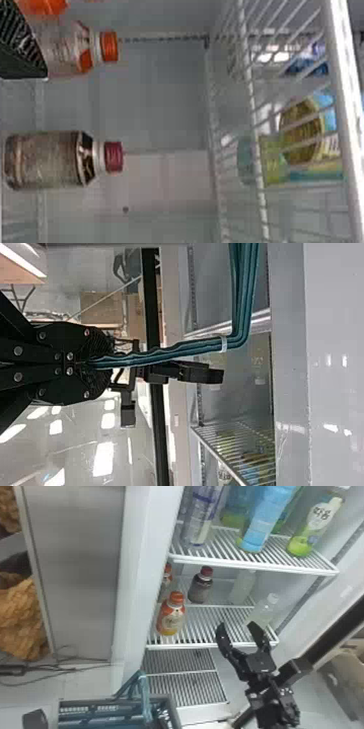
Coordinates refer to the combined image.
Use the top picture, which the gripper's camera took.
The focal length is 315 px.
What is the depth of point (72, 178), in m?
0.34
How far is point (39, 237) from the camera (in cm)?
48.2
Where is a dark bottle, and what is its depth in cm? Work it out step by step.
Position in the image: (51, 158)
Edges: (5, 159), (121, 159)
Size in the image = 121 - 5 = 116 px
Real size: about 12.5 cm
Depth = focal length * real size / size in the image = 315 * 12.5 / 116 = 33.9 cm
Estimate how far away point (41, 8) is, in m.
0.24
